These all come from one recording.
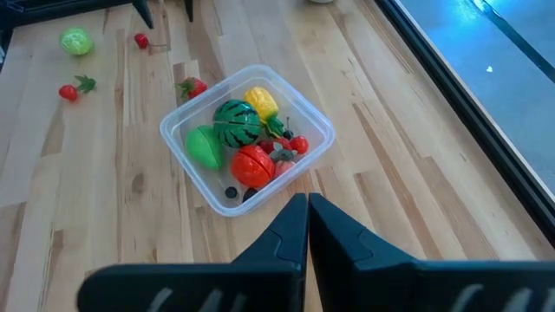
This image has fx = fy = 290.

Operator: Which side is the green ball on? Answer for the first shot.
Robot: left
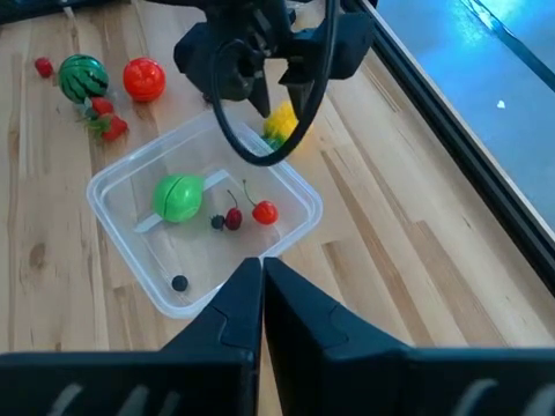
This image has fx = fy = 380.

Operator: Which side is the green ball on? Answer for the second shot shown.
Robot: left
